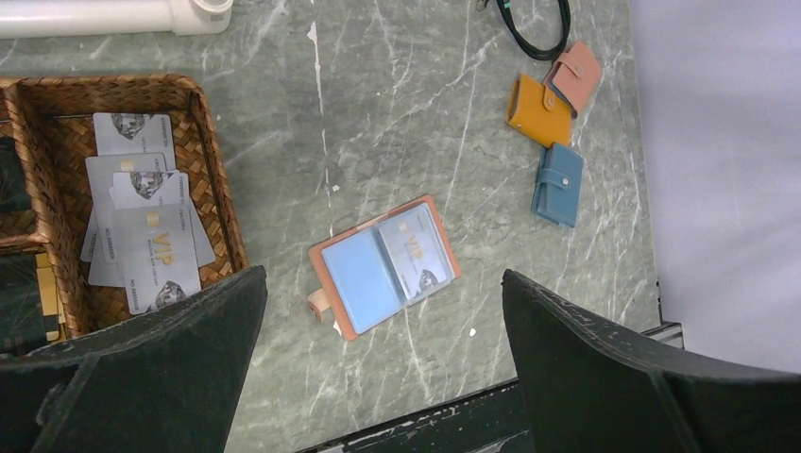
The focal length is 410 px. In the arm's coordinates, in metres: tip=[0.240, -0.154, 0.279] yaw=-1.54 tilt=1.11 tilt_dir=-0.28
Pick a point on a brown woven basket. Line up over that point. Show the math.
Brown woven basket: at (48, 106)
Spot straight below the gripper: (242, 278)
Offset right in the image ≈ -0.148 m
Offset up in the image ≈ 0.124 m
Image right, in the arm's axes = (cos(yaw), sin(yaw)) = (cos(-1.54), sin(-1.54)) = (0.031, -1.000)
Image up, in the arm's axes = (-sin(yaw), cos(yaw)) = (1.000, 0.031)
Move = offset right * image right + offset up * image up = -0.148 * (0.031, -1.000) + 0.124 * (1.000, 0.031) = (0.119, 0.152) m
Target = tip + move = (0.240, -0.154) + (0.119, 0.152) = (0.359, -0.002) m
Length of the move = sqrt(0.119^2 + 0.152^2) = 0.193 m
Lined up already (within 0.02 m)? 0.193 >= 0.02, so no
